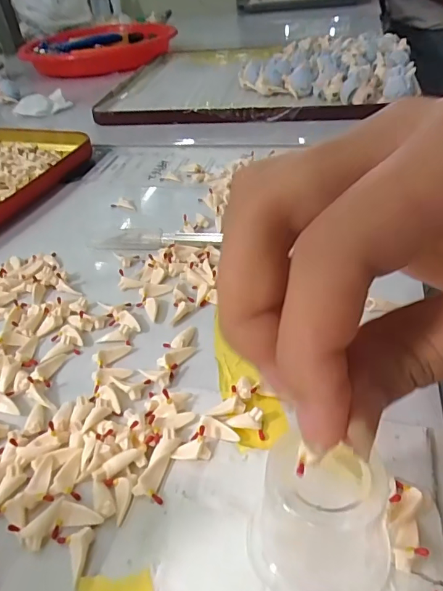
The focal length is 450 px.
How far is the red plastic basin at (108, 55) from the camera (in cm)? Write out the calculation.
Opposite edges: (17, 56), (177, 33)
Actual span ≈ 23.4 cm
Span in pixels = √((177 − 17)² + (56 − 33)²) = 162 px
Distance from the camera = focal length × actual span ÷ span in pixels = 450 × 23.4 ÷ 162 = 65.0 cm
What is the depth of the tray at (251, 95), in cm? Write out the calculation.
Opposite edges: (92, 107), (419, 91)
Actual span ≈ 35.5 cm
Span in pixels = √((419 − 92)² + (107 − 91)²) = 327 px
Distance from the camera = focal length × actual span ÷ span in pixels = 450 × 35.5 ÷ 327 = 48.9 cm
